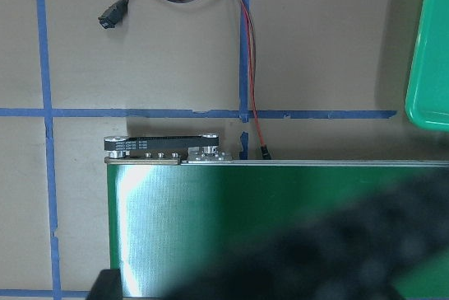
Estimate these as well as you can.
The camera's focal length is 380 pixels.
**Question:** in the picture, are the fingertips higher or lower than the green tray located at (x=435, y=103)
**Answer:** lower

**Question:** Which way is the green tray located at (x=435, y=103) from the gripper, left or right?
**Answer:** right

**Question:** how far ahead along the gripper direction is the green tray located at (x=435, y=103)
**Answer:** 309 mm

